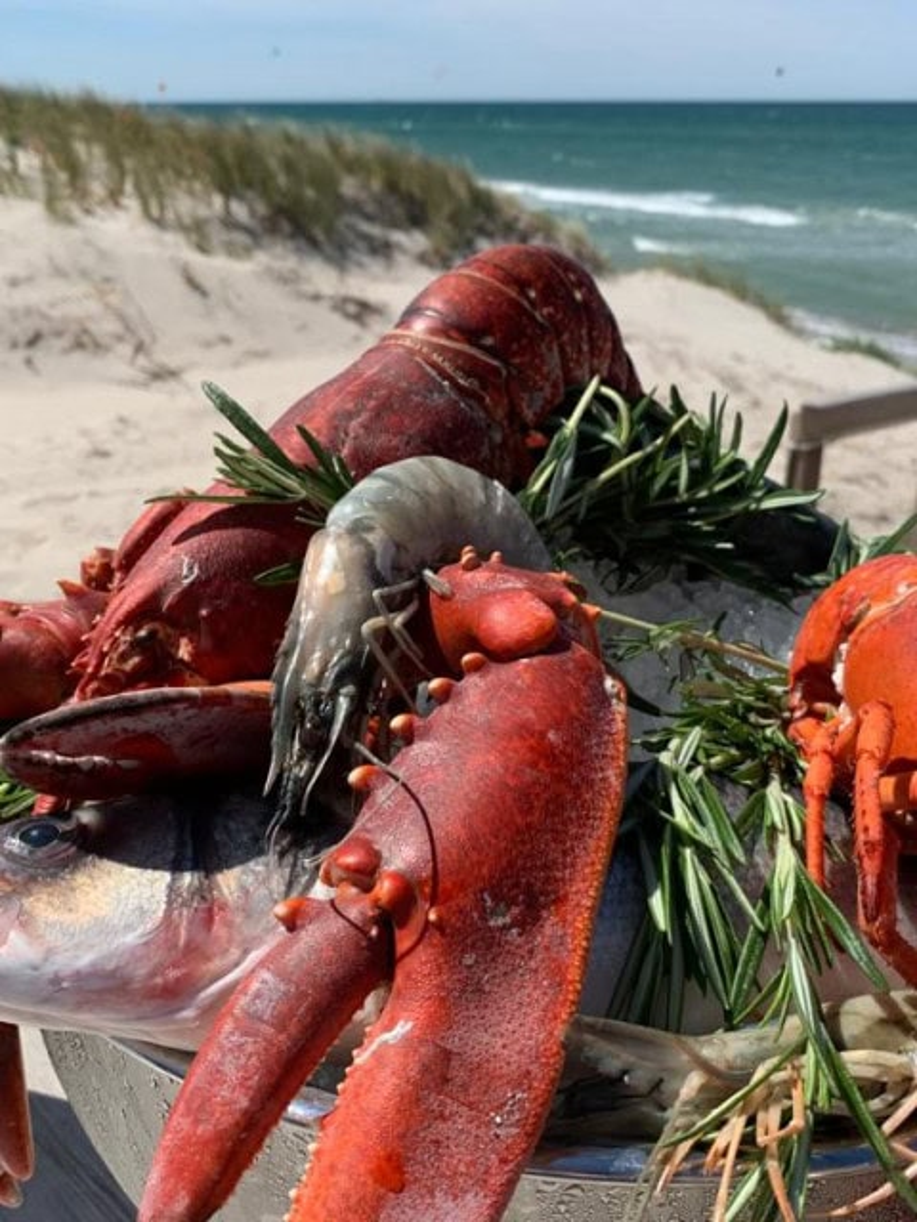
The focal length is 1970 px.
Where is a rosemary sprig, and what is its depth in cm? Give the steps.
Pixel: (658, 485)
Edge pixels: (535, 470), (814, 516)
Size in the image = √((814 − 535)² + (516 − 470)²) = 283 px
Physical size ≈ 10.0 cm
Distance = focal length × physical size / size in the image = 1970 × 10.0 / 283 = 69.6 cm
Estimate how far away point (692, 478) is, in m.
0.699
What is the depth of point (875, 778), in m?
0.639
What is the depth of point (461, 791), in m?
0.624
